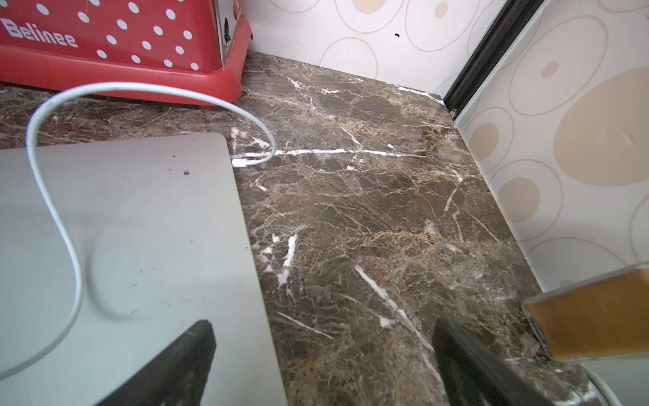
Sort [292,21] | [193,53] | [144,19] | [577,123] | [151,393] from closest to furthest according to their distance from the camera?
[151,393]
[144,19]
[193,53]
[577,123]
[292,21]

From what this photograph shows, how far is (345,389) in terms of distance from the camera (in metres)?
0.135

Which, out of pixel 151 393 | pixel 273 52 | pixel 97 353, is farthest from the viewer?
pixel 273 52

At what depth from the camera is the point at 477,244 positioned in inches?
8.71

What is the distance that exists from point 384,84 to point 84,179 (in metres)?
0.377

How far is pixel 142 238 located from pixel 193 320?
0.062 m

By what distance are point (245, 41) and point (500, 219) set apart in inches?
14.05

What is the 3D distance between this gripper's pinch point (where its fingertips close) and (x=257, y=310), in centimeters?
5.9

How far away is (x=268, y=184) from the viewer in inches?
8.18

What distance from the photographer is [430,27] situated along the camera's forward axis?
13.96 inches

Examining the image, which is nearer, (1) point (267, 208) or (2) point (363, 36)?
(1) point (267, 208)

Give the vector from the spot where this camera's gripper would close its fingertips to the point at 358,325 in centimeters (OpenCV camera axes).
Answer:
(2.4, 3.0, 6.2)

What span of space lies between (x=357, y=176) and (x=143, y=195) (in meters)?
0.181

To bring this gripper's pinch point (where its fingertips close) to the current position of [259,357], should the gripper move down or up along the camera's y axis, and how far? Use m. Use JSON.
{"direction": "down", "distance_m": 0.029}

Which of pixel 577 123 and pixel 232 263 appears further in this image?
pixel 577 123

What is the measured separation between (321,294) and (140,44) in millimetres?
237

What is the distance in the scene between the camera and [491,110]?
36.5 cm

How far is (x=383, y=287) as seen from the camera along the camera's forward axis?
0.176m

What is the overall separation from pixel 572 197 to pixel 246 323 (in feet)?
1.145

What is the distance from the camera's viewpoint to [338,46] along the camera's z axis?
0.372 metres

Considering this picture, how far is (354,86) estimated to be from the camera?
34.2cm

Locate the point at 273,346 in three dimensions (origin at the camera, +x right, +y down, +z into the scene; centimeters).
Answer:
(-2.8, 7.6, 12.8)

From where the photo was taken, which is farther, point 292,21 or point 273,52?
point 273,52

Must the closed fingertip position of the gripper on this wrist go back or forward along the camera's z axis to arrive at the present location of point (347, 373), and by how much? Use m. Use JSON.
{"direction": "forward", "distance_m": 0.045}

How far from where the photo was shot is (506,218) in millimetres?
320

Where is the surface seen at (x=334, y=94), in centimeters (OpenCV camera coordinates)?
(1.5, -13.9, 31.7)

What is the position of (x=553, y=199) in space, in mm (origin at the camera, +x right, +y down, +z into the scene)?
(273, -2, 268)
